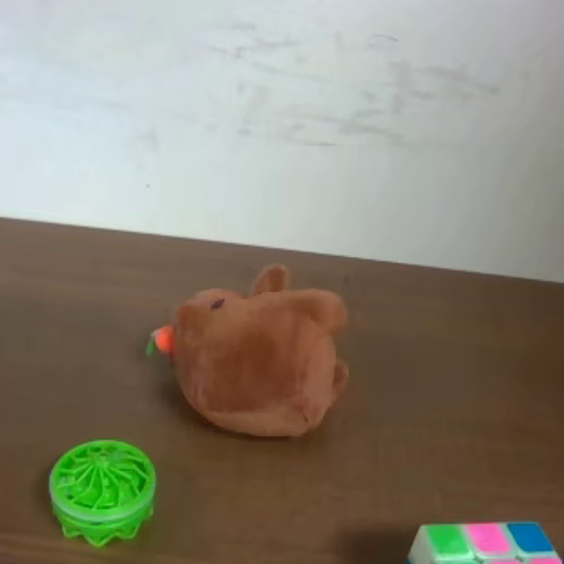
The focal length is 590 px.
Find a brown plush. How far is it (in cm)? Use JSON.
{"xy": [261, 371], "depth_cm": 34.0}
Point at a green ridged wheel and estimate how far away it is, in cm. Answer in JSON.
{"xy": [103, 473], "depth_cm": 29.8}
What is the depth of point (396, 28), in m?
0.516
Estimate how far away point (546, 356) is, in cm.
50.4
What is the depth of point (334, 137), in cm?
56.8
